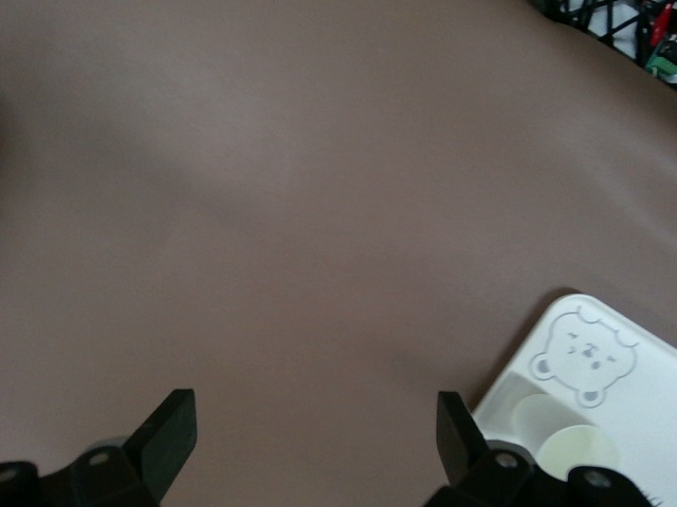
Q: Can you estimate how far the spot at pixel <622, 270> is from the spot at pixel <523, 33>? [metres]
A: Best guess: 0.263 metres.
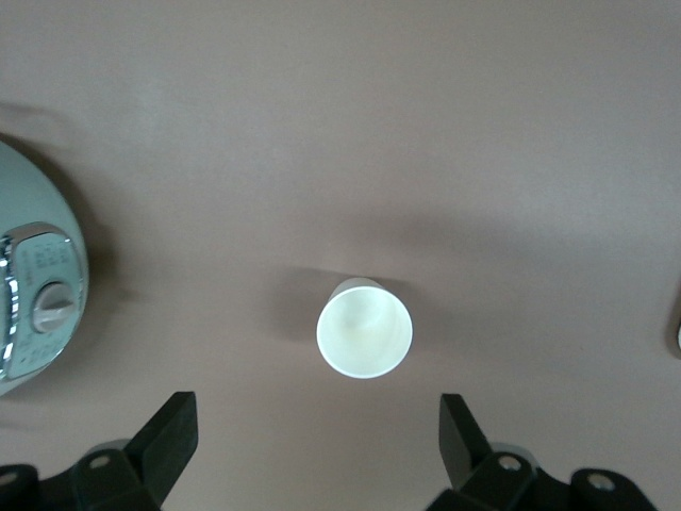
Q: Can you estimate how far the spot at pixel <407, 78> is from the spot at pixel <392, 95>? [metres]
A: Best guess: 0.020 metres.
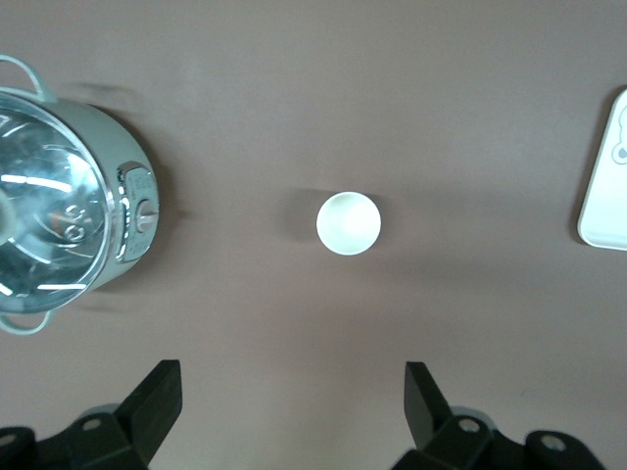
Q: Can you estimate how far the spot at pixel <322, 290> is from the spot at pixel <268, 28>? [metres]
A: Best guess: 0.364 metres.
